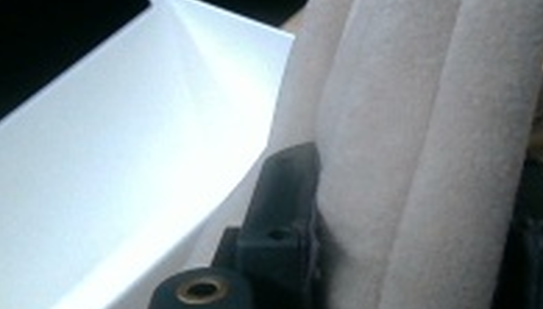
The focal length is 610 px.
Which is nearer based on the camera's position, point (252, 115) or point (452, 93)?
point (452, 93)

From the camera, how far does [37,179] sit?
0.435m

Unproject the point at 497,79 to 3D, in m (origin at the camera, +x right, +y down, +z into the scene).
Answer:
(0.027, -0.009, 0.071)

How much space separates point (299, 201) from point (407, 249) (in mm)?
17

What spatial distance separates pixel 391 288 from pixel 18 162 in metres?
0.395

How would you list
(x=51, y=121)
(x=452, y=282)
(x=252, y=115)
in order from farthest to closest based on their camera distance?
1. (x=252, y=115)
2. (x=51, y=121)
3. (x=452, y=282)

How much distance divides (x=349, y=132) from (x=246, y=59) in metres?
0.333

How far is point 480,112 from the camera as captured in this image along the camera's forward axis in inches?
2.82

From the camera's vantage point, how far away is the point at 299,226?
78 mm

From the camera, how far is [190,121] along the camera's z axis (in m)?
0.490

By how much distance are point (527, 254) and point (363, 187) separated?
22 millimetres

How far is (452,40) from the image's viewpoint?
2.90 inches

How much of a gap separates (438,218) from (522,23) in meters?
0.026

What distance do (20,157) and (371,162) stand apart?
0.389 metres

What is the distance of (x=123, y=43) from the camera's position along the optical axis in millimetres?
439

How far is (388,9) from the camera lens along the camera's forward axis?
7.9 centimetres

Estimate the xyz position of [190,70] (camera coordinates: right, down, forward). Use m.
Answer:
(-0.060, -0.064, 0.474)

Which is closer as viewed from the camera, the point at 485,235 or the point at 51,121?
the point at 485,235

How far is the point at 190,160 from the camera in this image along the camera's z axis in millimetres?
501

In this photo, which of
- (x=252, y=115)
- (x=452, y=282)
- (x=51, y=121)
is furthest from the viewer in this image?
(x=252, y=115)

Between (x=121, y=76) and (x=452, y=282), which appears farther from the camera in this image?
(x=121, y=76)

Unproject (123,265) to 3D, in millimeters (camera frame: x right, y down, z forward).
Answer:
(-111, 85, 475)

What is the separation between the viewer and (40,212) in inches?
17.42
